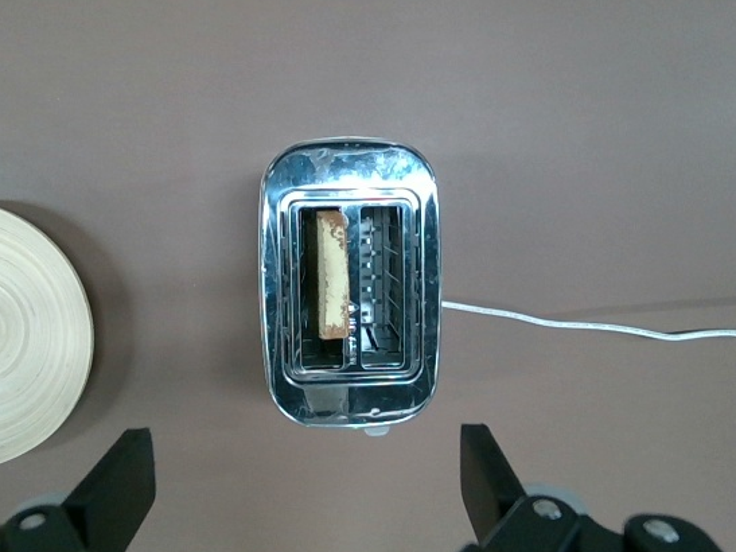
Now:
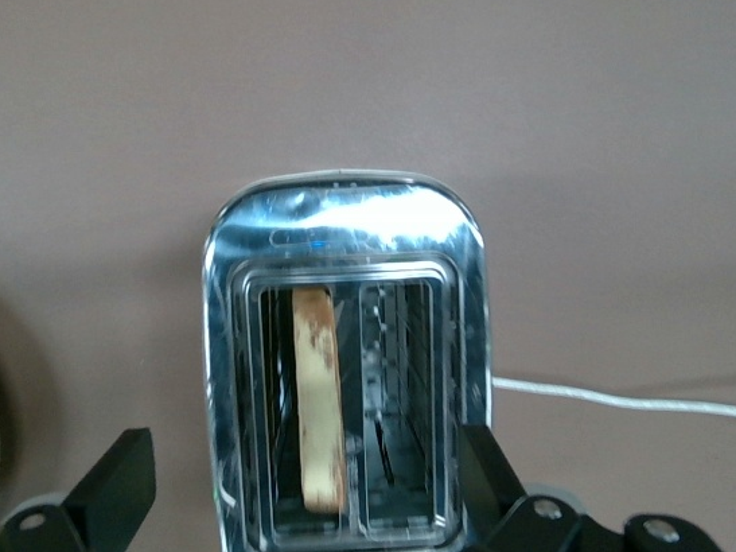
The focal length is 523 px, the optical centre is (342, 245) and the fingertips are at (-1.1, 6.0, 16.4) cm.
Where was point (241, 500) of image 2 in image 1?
[281, 341]
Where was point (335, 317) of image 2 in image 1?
[345, 222]
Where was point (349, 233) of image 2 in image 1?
[354, 174]
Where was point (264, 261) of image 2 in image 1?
[301, 190]
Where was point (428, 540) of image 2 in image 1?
[400, 374]
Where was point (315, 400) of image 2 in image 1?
[333, 265]
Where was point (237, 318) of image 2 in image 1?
[282, 227]
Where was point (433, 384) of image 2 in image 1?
[404, 271]
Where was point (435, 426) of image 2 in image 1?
[404, 300]
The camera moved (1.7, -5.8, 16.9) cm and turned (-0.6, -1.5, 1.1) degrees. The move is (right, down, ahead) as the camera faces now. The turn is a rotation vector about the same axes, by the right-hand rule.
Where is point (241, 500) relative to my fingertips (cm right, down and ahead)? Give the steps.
Match in image 1: (281, 341)
Lens distortion: small
With the camera's turn undone = (281, 341) rotated by (0.6, 1.5, -1.1) degrees = (297, 336)
Disparity in y = 336 - 500 = -164 px
Pixels from centre = 336 - 245 = 91 px
Depth = (focal length * move down - pixels from centre * move ahead) / disparity = (523 * (-5.8) - 91 * 16.9) / (-164) = (-3033.4 - 1537.9) / (-164) = -4571.3 / (-164) = 27.9 cm
Right of the camera = (x - centre x) * depth / focal length = (241 - 342) * 27.9 / 523 = -5.4 cm
Down from the camera = (y - centre y) * depth / focal length = (500 - 245) * 27.9 / 523 = 13.6 cm
From the fingertips = (right, down, depth) - fingertips = (-5.4, 13.6, 27.9) - (-1.1, 6.0, 16.4) = (-4.3, 7.6, 11.5) cm
Between the fingers? no
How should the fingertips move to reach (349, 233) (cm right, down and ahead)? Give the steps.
Match in image 1: (354, 174)
Lens distortion: small
With the camera's turn undone = (354, 174) rotated by (0.6, 1.5, -1.1) degrees = (366, 168)
Disparity in y = 168 - 233 = -65 px
Pixels from centre = 168 - 245 = -77 px
Depth = (focal length * move down - pixels from centre * move ahead) / disparity = (523 * (-5.8) - (-77) * 16.9) / (-65) = (-3033.4 - (-1301.3)) / (-65) = -1732.1 / (-65) = 26.6 cm
Right of the camera = (x - centre x) * depth / focal length = (349 - 342) * 26.6 / 523 = 0.4 cm
Down from the camera = (y - centre y) * depth / focal length = (233 - 245) * 26.6 / 523 = -0.6 cm
From the fingertips = (right, down, depth) - fingertips = (0.4, -0.6, 26.6) - (-1.1, 6.0, 16.4) = (1.5, -6.6, 10.2) cm
Between the fingers? no
